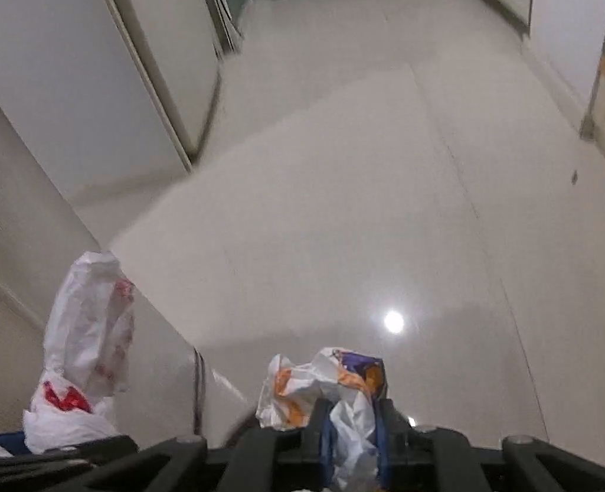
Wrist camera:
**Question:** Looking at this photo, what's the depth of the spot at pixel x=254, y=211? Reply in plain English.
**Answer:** 103.2 centimeters, roughly.

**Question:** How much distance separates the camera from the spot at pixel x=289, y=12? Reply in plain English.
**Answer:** About 181.7 centimeters from the camera.

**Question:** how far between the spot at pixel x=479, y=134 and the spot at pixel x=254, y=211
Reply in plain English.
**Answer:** They're about 59.7 centimeters apart.

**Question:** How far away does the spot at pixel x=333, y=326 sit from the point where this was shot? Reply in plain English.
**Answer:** Approximately 80.0 centimeters.

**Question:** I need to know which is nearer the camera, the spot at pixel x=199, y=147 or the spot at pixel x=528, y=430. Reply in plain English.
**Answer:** The spot at pixel x=528, y=430, by the look of it.

